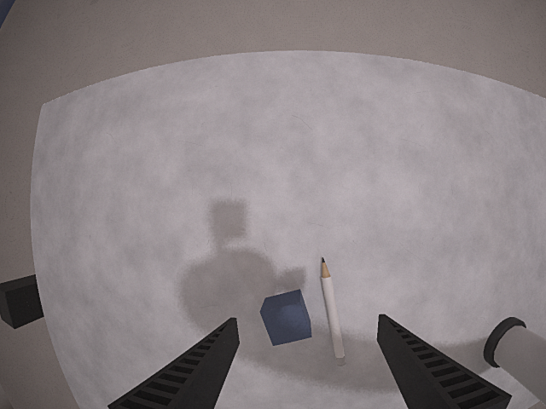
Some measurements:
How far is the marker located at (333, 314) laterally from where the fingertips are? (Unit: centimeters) 3.1cm right
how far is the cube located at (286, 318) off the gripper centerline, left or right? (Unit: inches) 0.8in left
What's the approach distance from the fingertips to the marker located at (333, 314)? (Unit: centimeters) 15.1cm
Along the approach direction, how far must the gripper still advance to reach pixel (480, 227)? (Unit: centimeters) 16.8cm
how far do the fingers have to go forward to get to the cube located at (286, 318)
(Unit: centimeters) 11.8cm
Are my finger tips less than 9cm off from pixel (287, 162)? Nope
